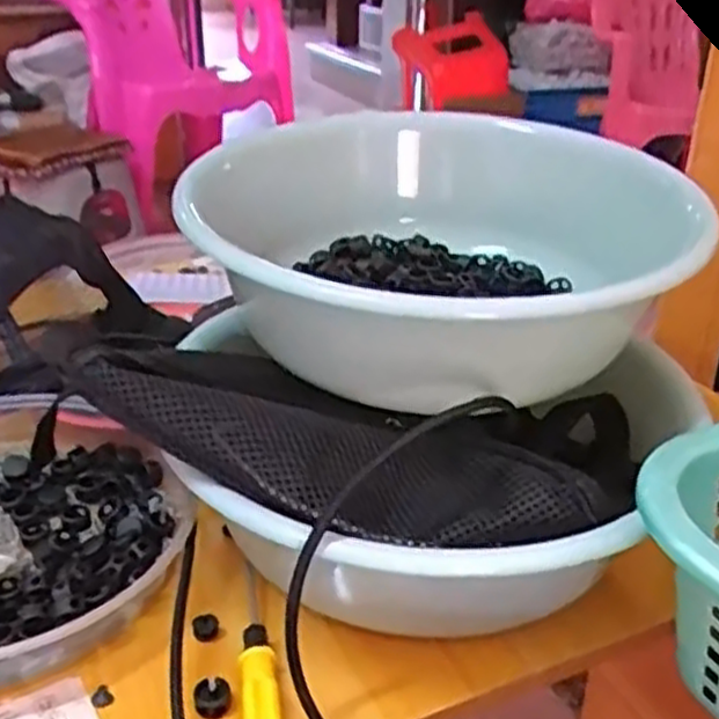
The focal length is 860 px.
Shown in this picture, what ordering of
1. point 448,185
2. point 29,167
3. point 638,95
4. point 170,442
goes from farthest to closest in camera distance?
point 638,95, point 29,167, point 448,185, point 170,442

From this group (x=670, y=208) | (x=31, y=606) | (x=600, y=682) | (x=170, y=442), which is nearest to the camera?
(x=170, y=442)

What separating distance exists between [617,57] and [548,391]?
223.9 centimetres

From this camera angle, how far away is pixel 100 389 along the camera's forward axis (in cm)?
39.2

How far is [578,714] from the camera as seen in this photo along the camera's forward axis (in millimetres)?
1003

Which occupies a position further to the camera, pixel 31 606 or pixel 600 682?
pixel 600 682

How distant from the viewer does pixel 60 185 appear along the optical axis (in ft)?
7.012

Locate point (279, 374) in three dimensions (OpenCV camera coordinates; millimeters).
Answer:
(-47, 9, 502)

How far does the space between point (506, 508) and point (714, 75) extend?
1.392 feet

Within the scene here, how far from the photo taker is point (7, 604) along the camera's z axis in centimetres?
44.2

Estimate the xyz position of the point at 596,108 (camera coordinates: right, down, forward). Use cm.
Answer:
(75.5, -80.0, 275.7)

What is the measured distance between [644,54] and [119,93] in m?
1.514

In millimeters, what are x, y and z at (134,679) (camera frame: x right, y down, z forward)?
(-110, 157, 422)

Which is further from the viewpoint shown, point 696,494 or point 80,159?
point 80,159

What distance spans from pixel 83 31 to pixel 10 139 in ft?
1.198

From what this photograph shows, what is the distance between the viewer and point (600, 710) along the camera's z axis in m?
0.983

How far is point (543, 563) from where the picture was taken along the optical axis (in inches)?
14.48

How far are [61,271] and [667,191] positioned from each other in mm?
507

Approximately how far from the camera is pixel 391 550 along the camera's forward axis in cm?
37.2

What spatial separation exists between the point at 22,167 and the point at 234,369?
182.4 cm

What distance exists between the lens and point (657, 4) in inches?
101.78

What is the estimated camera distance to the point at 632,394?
19.86 inches

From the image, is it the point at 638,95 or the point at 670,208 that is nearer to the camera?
the point at 670,208
